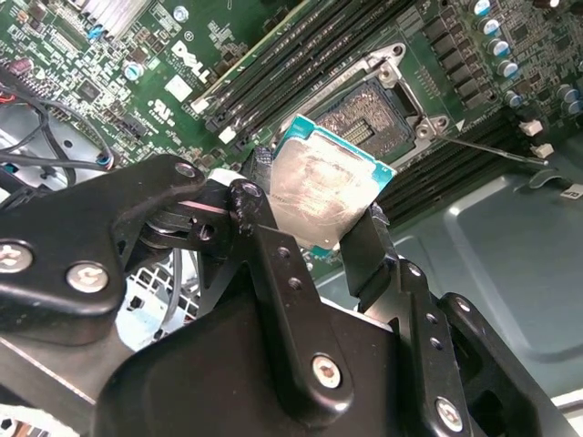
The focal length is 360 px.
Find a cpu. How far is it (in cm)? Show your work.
Location: (328, 181)
Endpoints: (273, 162), (362, 215)
Apparent size = √((362 - 273)² + (215 - 162)²) = 104 px
Real size ≈ 4.2 cm
Distance = focal length × real size / apparent size = 360 × 4.2 / 104 = 14.5 cm
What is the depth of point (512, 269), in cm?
21.0
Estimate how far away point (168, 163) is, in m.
0.10
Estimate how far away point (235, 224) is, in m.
0.11
